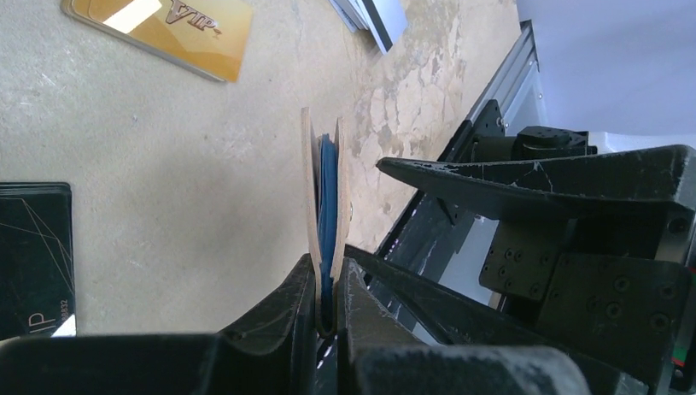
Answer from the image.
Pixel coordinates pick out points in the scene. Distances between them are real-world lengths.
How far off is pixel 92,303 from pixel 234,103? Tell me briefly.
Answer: About 153 millimetres apart.
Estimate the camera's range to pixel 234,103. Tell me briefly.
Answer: I'd estimate 261 millimetres.
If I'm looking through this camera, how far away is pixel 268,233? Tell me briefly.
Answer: Estimated at 293 millimetres.
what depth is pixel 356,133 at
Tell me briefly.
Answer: Depth: 355 millimetres.
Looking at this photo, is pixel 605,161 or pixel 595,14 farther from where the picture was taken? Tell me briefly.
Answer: Pixel 595,14 is further away.
